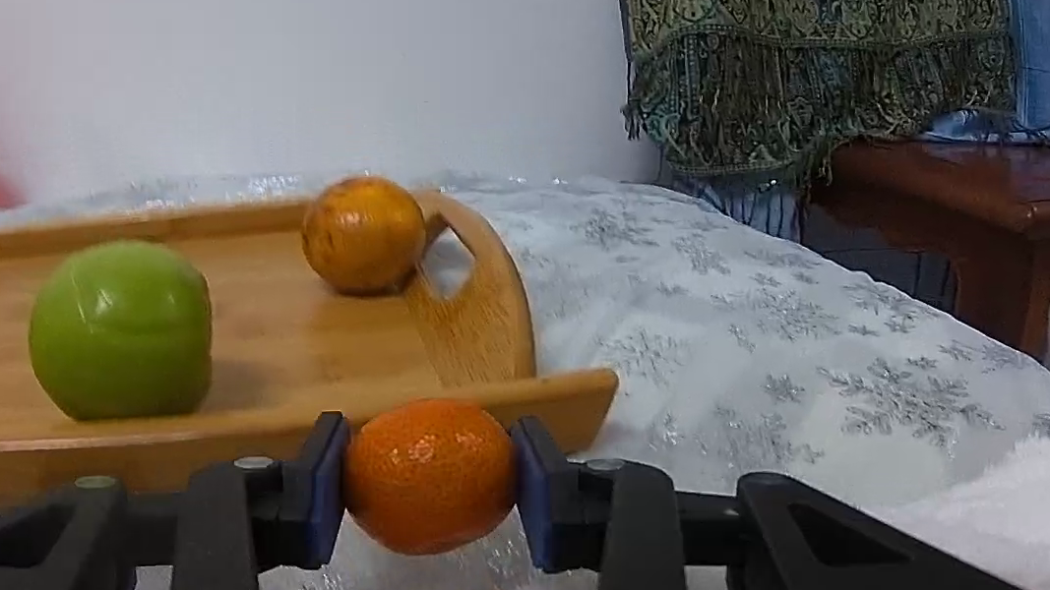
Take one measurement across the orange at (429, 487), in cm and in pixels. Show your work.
True size ~ 2.6 cm
Edge pixels: (429, 399), (429, 554)
Size in pixels = 554 - 399 = 155 px
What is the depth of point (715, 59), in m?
0.64
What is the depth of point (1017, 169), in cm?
51.7
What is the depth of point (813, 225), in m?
0.68
